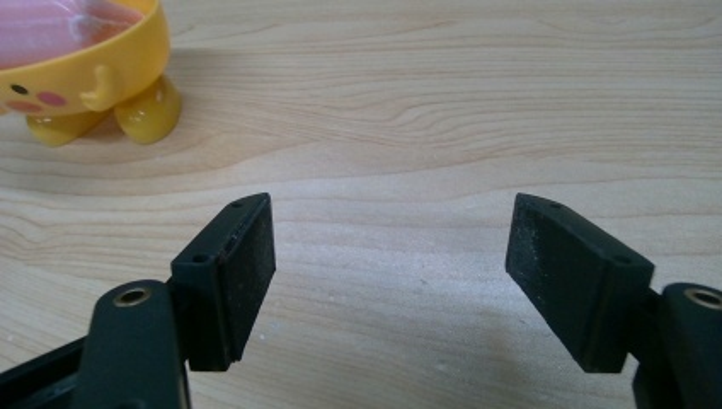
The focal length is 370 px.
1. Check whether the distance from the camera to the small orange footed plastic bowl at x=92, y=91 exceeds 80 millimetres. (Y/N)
Y
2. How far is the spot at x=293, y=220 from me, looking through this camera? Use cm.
~15.5 centimetres
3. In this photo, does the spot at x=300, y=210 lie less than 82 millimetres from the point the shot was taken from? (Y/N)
N
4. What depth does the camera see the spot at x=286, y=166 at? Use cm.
~17.2 centimetres
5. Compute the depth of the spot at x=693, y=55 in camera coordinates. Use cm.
~16.9 centimetres
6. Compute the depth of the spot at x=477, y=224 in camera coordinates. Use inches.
~5.5 inches
